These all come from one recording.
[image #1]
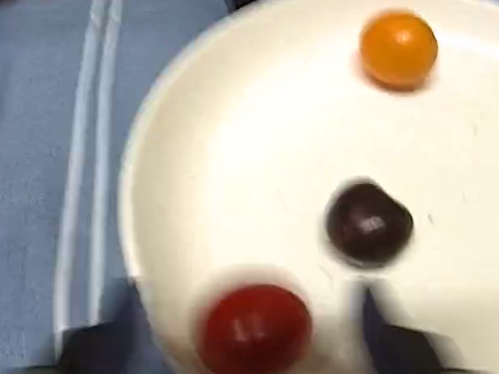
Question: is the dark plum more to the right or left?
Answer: right

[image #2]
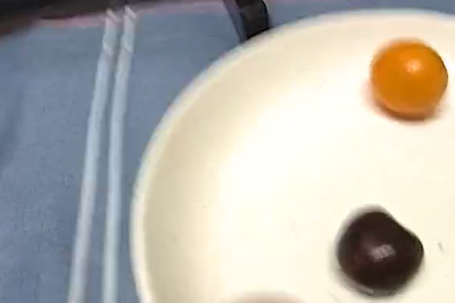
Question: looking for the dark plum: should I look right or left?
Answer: right

